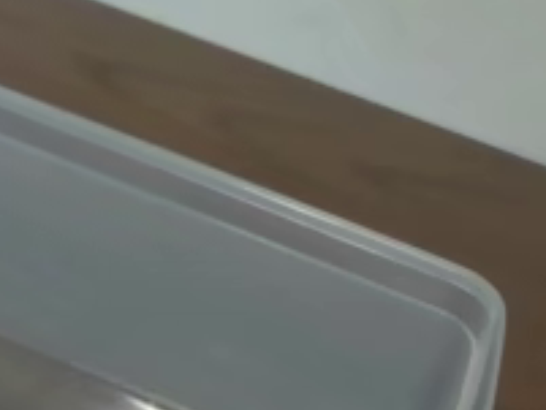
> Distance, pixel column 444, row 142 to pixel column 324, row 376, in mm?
The distance is about 342 mm.
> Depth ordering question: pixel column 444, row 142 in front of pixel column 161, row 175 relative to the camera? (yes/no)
No
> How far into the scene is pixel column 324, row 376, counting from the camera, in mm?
I'd estimate 310 mm.
